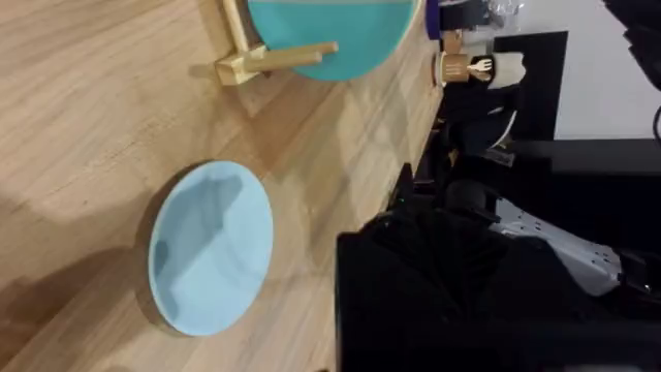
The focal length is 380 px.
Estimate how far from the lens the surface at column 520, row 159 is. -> Maybe 212.9 cm.
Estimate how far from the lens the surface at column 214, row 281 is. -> Maybe 25.3 cm.
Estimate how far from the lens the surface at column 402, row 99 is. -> Maybe 65.2 cm.
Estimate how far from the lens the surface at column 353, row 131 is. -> Maybe 46.7 cm.
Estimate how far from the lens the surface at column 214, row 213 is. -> Maybe 25.0 cm.
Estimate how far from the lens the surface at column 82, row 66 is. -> Maybe 17.5 cm.
